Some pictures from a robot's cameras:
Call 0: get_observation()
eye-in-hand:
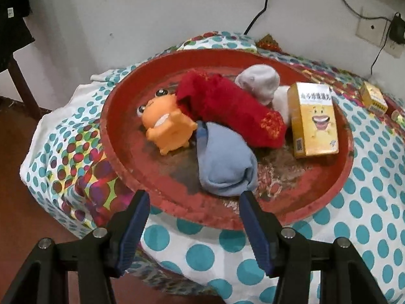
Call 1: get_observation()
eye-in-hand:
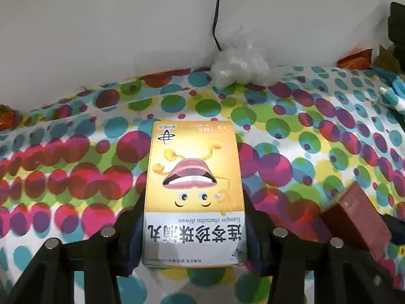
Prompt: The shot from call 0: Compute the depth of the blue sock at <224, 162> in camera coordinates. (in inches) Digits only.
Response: 6.8

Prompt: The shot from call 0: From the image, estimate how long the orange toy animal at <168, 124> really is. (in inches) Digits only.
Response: 2.6

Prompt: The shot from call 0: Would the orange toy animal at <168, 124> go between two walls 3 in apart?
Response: Yes

